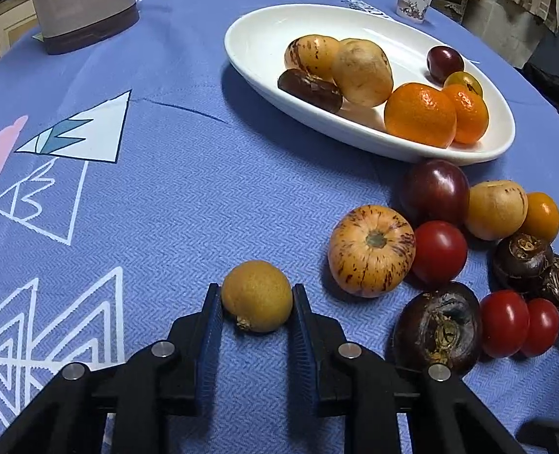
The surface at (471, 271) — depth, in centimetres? 14.4 cm.
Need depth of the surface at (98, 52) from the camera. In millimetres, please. 270 mm.
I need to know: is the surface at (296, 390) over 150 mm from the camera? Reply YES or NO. NO.
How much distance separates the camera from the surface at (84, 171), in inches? 6.4 in.
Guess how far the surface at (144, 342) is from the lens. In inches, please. 4.5 in.
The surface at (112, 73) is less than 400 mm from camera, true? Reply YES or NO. YES.
